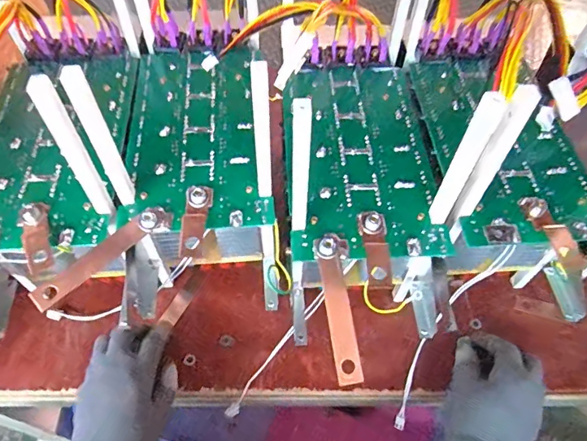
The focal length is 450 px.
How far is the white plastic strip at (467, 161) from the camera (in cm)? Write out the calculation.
Opposite edges: (499, 93), (434, 224)
Actual size ≈ 10.7 cm
Size in the image = sqrt((499 - 434)^2 + (224 - 93)^2) = 146 px
Distance = focal length * actual size / size in the image = 450 * 10.7 / 146 = 33.0 cm
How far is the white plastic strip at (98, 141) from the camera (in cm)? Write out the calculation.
Opposite edges: (66, 66), (133, 203)
Actual size ≈ 11.3 cm
Size in the image = sqrt((133 - 66)^2 + (203 - 66)^2) = 153 px
Distance = focal length * actual size / size in the image = 450 * 11.3 / 153 = 33.2 cm
